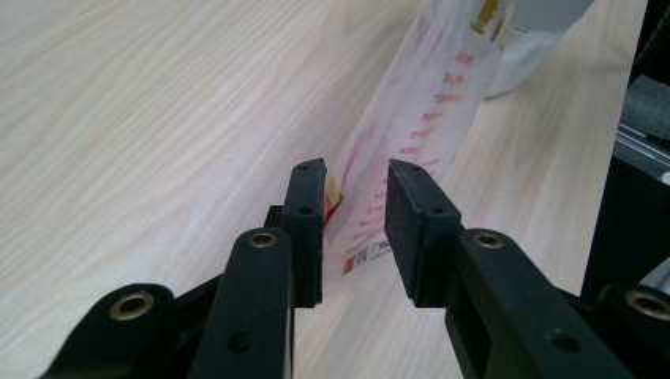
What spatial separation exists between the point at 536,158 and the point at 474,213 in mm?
78

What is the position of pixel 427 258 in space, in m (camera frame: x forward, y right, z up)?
(0.081, 0.022, -0.016)

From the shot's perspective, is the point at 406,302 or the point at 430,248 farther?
the point at 406,302

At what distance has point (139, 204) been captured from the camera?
0.211 meters

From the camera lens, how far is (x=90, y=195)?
210mm

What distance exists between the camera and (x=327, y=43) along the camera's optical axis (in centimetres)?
29.9

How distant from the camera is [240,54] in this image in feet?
0.922

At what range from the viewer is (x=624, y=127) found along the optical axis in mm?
1150

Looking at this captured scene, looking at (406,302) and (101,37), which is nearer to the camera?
(406,302)

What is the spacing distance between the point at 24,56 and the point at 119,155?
4.84 inches

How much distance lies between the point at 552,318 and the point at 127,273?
0.678ft

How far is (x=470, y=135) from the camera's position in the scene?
0.875 ft

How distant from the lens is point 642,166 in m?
1.082

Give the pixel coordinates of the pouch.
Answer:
(427, 111)

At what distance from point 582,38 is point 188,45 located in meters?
0.377

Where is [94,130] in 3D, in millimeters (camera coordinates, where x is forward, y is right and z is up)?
(232, -164, 40)

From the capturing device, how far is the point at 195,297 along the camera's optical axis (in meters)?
0.066

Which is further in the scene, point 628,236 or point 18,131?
point 628,236
